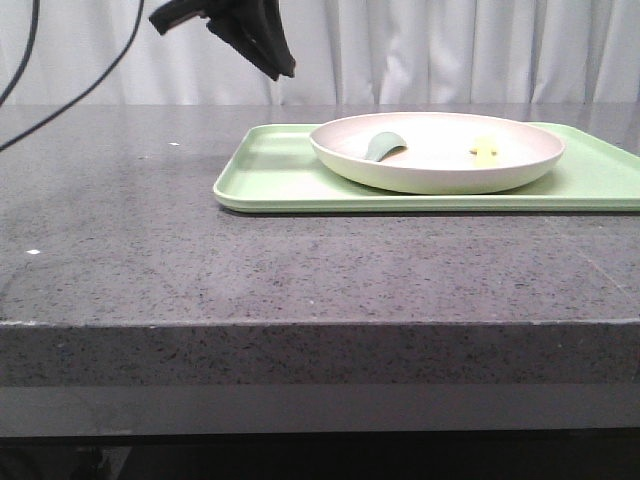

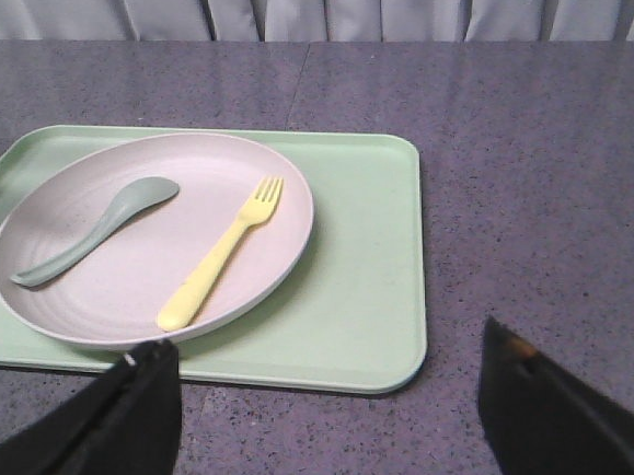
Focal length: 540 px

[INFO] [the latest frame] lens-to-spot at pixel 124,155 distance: 46.7 cm.
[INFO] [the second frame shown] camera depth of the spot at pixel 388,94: 57.5 cm.
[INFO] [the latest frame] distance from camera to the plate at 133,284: 38.1 cm.
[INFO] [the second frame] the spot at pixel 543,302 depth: 35.8 cm.
